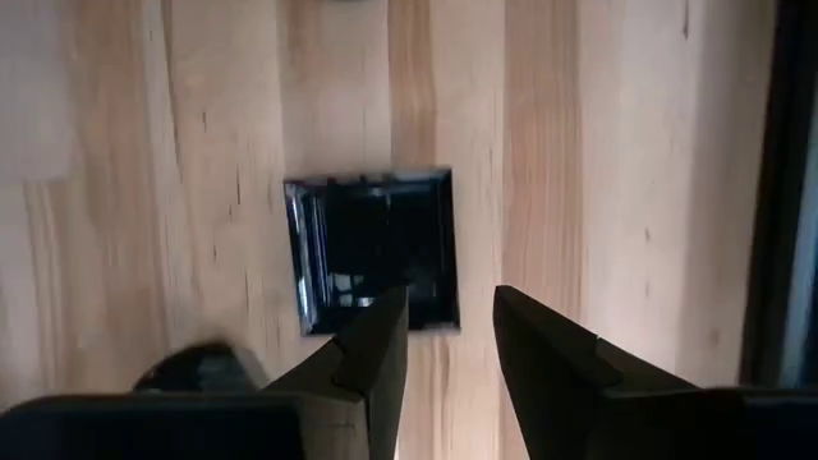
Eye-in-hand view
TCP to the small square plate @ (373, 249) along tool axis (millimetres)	62
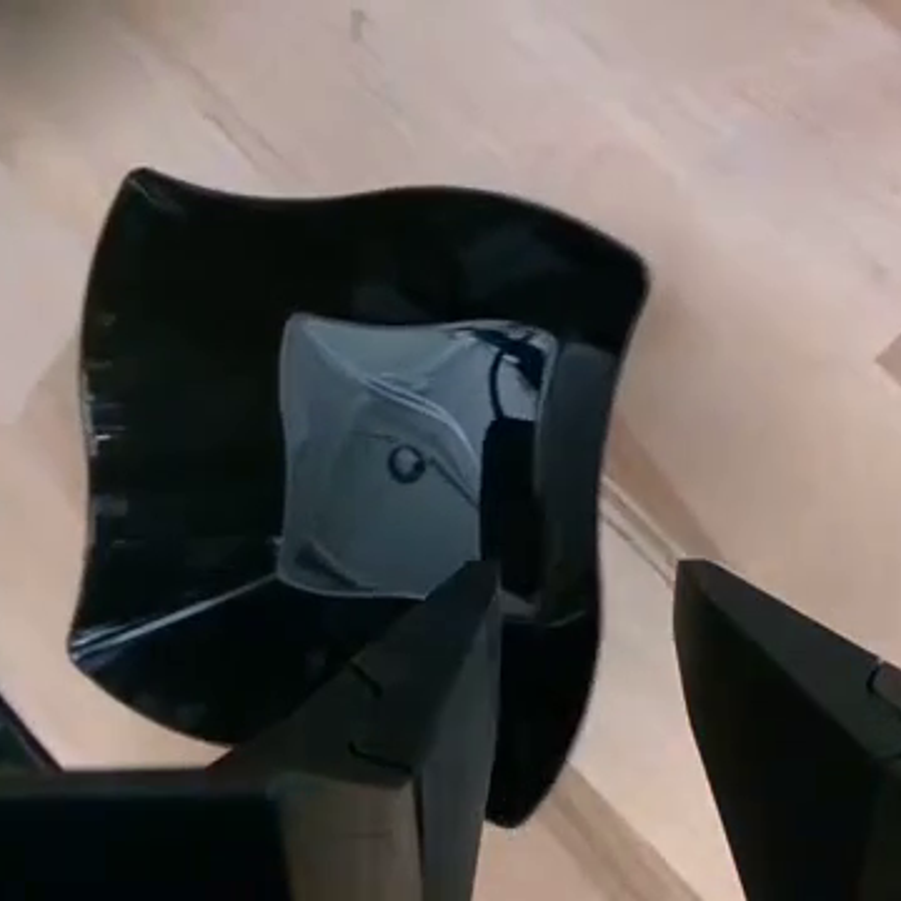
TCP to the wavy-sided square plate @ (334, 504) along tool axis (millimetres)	34
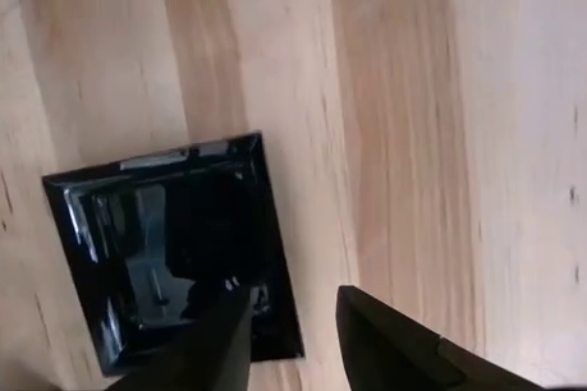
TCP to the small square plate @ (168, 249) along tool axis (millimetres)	20
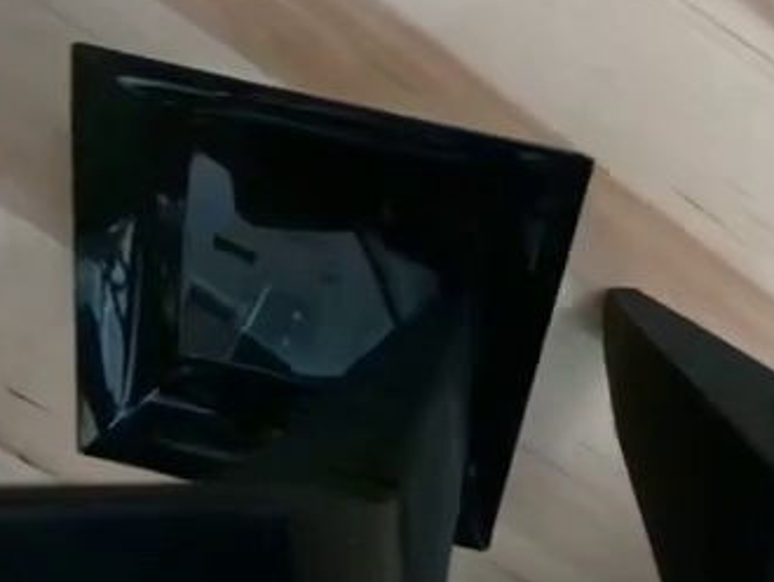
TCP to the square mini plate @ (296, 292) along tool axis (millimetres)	7
